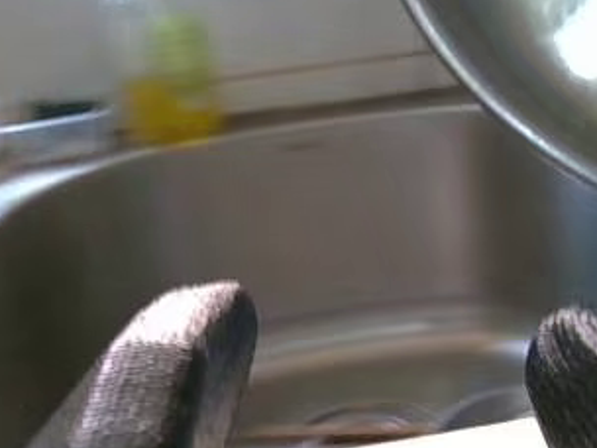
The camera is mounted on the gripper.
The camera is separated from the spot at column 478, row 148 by 0.627 metres.
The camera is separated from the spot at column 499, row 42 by 0.173 metres.
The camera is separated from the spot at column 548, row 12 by 0.175 metres.
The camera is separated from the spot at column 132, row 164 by 0.613 metres.
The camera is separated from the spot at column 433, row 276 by 0.669 metres.
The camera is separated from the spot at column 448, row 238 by 0.656 metres.
